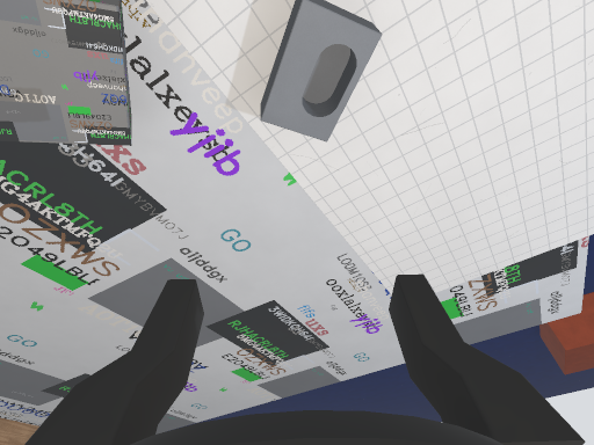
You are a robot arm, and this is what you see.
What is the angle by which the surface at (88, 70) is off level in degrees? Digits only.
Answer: 14
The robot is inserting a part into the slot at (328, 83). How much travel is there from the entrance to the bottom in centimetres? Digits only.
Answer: 2
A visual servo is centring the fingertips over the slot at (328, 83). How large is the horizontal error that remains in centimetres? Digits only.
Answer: 3
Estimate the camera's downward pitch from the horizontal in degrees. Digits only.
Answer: 46
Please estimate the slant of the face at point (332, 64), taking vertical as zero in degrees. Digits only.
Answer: 90
